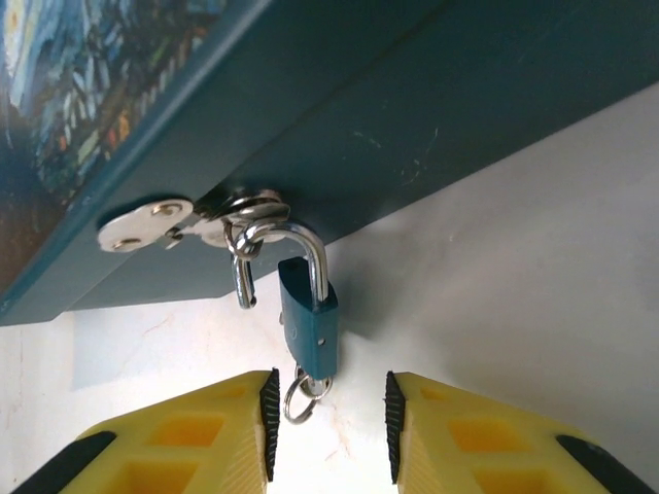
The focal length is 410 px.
- alignment offset from the gripper axis to the hasp at (x=155, y=225): left 31 mm, up 44 mm
- gripper advance to level with the small teal padlock at (x=311, y=327): 12 mm
- viewer distance to the hasp at (x=155, y=225): 69 mm
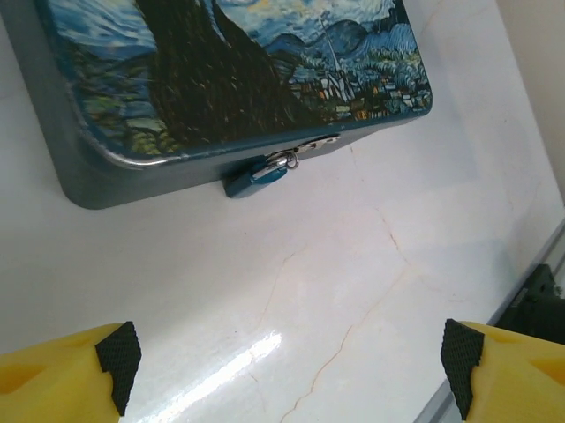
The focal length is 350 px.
- alignment offset from the gripper axis to the padlock at (x=256, y=174): left 15 mm, up 17 mm
- gripper advance to level with the padlock at (x=256, y=174): 85 mm
